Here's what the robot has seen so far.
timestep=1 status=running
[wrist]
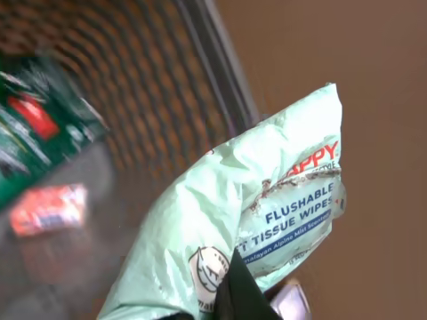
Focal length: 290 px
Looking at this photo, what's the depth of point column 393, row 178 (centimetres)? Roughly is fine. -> 55 cm
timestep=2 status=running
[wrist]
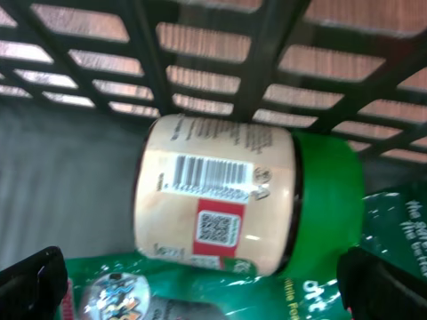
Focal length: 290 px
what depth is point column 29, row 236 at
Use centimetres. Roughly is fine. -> 17 cm
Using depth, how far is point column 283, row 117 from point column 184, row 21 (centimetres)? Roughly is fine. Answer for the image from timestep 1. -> 29 cm
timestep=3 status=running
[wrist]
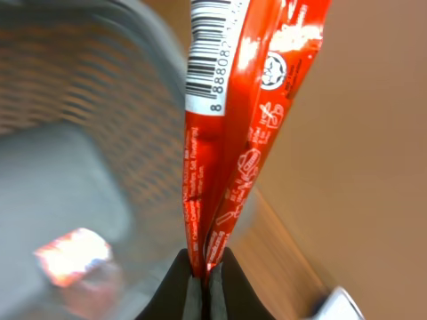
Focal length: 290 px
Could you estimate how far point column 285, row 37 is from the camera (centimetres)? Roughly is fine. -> 7 cm
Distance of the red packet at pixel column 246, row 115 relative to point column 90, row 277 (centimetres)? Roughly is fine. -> 45 cm
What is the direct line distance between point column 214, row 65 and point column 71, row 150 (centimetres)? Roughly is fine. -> 46 cm
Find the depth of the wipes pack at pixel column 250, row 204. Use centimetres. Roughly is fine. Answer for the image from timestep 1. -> 9 cm
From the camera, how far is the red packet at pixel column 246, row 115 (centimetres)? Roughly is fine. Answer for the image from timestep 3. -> 7 cm
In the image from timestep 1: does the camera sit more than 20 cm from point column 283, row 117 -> no
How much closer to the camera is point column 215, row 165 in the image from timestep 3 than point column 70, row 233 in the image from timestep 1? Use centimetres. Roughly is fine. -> 33 cm
